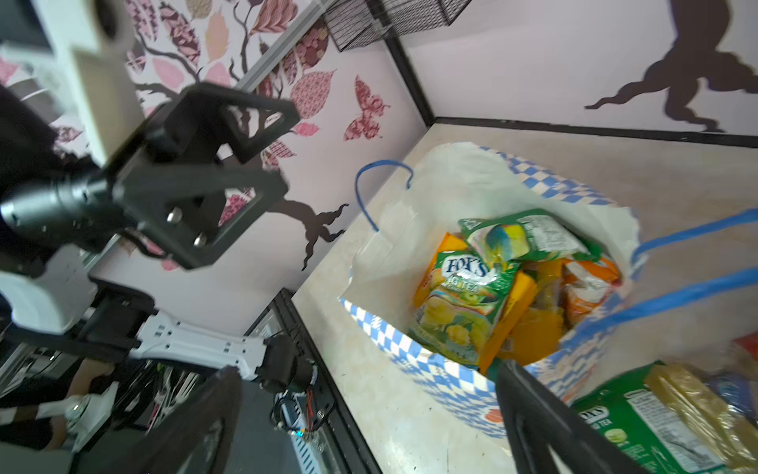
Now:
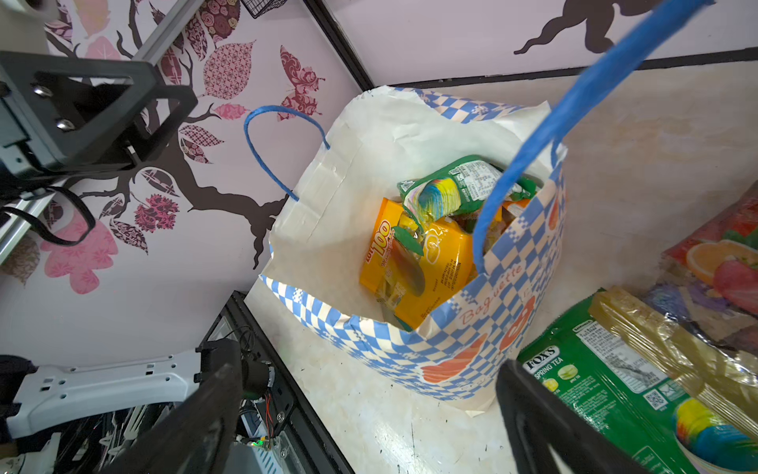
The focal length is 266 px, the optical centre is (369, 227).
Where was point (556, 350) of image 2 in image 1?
[604, 411]
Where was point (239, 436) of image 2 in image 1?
[281, 423]
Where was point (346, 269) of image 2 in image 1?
[404, 294]
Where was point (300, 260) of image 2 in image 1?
[370, 282]
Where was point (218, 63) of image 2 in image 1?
[302, 87]
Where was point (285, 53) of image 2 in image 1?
[359, 81]
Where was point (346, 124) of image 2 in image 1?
[425, 167]
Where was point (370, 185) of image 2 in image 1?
[435, 220]
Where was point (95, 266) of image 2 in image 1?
hidden
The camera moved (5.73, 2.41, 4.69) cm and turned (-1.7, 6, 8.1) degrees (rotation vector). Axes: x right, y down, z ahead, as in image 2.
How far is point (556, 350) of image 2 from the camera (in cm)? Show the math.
Same point in image 1: (604, 411)
Lens distortion: small, but non-square pixels can throw off triangulation
Depth: about 29.9 cm
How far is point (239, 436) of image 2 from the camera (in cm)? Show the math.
Same point in image 1: (281, 423)
Lens distortion: small, but non-square pixels can throw off triangulation
Depth: about 50.5 cm
